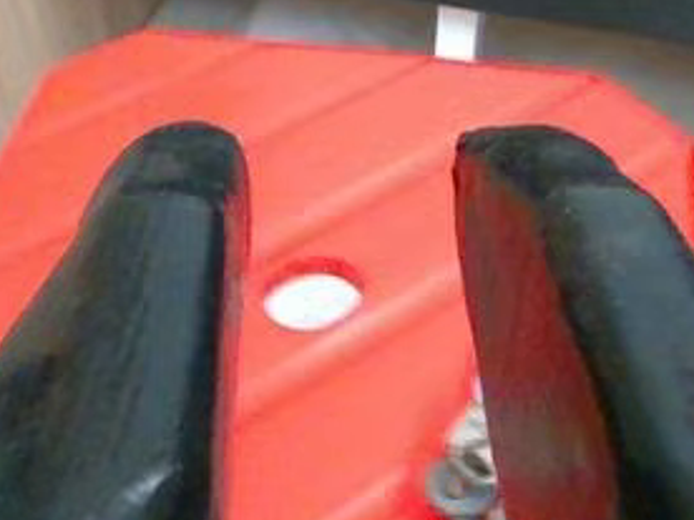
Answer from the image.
how much deeper in the frame is the point at (28, 169) than the point at (609, 237)
Use cm. -> 29.1 centimetres.
how much deeper in the frame is the point at (11, 33) than the point at (604, 252)
Use cm. -> 77.4 centimetres.
how much deeper in the frame is the point at (287, 287) than the point at (657, 239)
Use cm. -> 25.3 centimetres.
